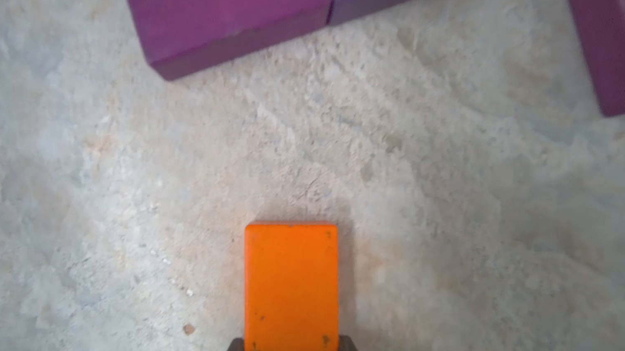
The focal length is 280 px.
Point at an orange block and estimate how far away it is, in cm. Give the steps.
Position in the image: (274, 325)
Edges: (245, 323), (338, 323)
Size in the image = 338 - 245 = 93 px
True size ≈ 2.8 cm
Distance from the camera = focal length × true size / size in the image = 280 × 2.8 / 93 = 8.4 cm
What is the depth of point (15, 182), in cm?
10.2
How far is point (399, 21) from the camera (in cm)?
10.3
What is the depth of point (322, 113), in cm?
10.2
